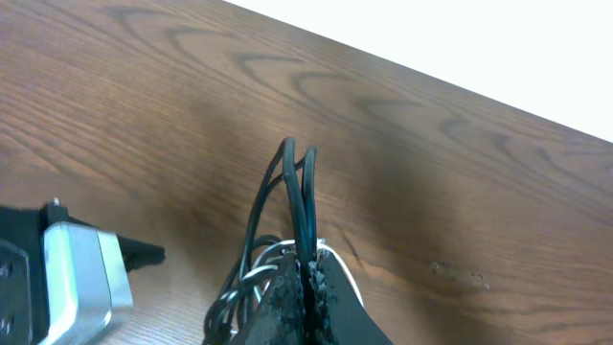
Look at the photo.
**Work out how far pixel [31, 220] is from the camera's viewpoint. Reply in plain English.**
About 12.1 cm from the camera.

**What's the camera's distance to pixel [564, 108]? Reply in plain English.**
It's 50.1 cm away.

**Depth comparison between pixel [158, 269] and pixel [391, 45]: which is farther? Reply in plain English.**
Pixel [391, 45] is farther.

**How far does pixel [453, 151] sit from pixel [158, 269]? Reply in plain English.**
I'd say 44.3 cm.

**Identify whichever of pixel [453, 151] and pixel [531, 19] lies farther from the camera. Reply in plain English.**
Pixel [453, 151] is farther.

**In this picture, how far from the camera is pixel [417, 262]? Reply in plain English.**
Looks like 40.7 cm.

